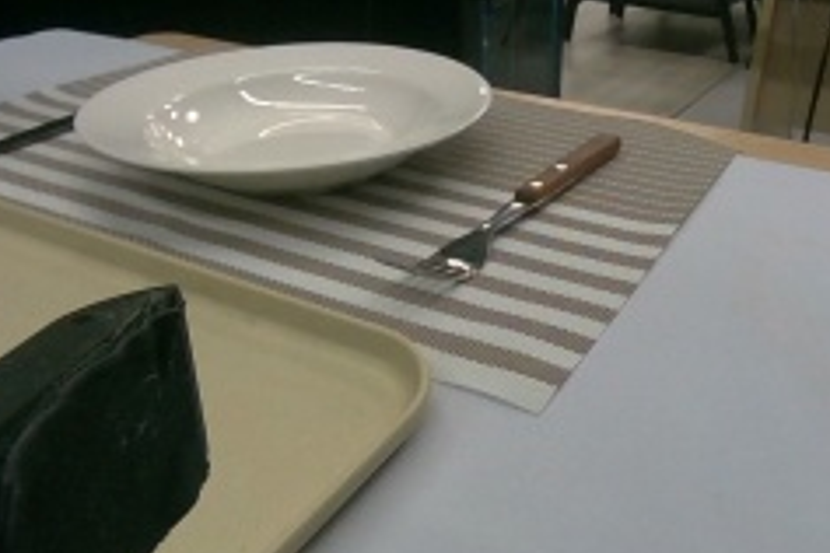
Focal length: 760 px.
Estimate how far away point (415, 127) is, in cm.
42.7
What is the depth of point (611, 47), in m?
3.492
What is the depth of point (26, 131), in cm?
45.5
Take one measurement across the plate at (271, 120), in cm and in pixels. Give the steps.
Real size ≈ 19.9 cm
Edge pixels: (82, 134), (487, 103)
Size in the image = √((487 - 82)² + (134 - 103)²) = 406 px
